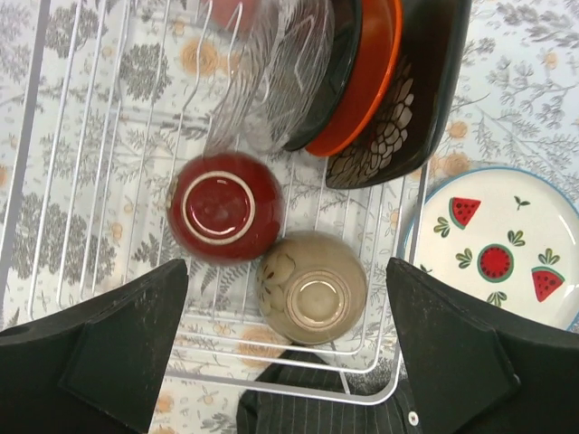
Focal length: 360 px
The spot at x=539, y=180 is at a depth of 375 millimetres.
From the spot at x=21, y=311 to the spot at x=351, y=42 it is 410 millimetres.
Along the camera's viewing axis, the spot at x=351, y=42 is 242 millimetres out.
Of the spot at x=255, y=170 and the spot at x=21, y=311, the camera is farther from the spot at x=21, y=311.
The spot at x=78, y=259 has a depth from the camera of 371 millimetres.
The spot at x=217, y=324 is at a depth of 377 millimetres.
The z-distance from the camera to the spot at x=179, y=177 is 304 millimetres.
